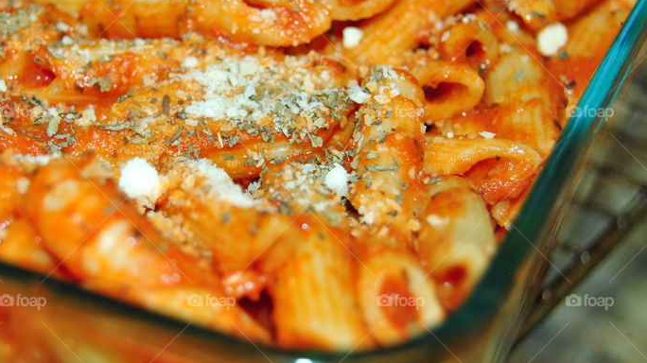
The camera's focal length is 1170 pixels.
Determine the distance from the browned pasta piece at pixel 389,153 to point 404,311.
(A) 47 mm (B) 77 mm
A
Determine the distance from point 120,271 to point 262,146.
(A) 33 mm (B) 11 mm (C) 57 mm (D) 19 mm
C
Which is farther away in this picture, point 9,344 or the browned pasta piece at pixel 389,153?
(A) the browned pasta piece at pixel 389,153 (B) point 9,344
A
